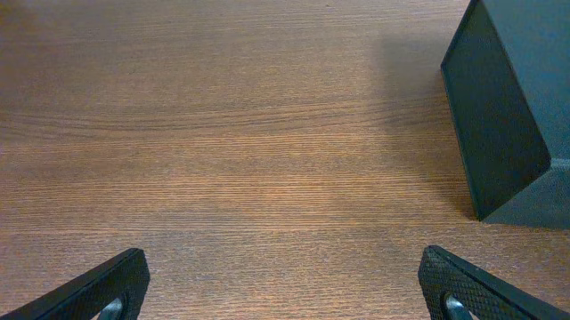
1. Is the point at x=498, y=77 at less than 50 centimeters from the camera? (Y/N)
Y
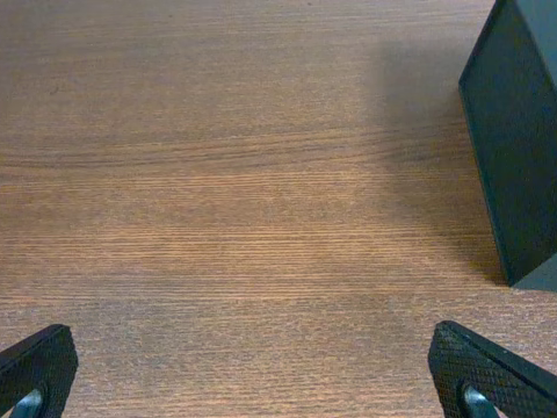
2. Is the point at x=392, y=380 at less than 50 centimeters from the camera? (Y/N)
Y
